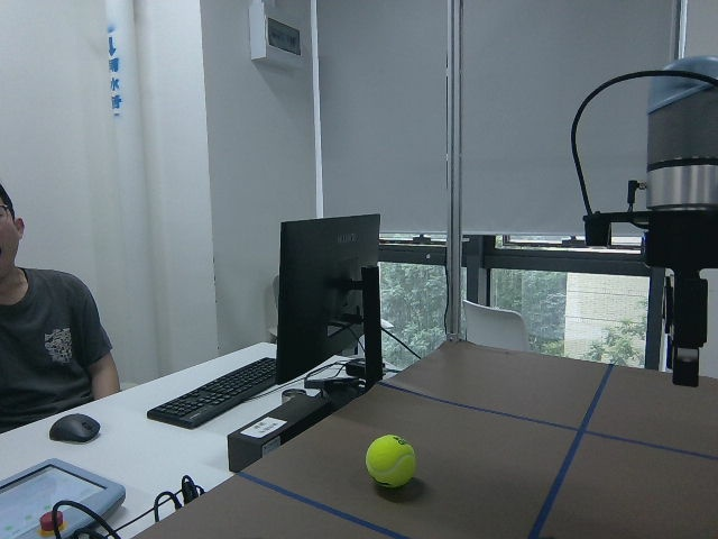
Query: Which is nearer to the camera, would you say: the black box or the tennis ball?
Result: the tennis ball
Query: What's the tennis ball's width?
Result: 6.7cm
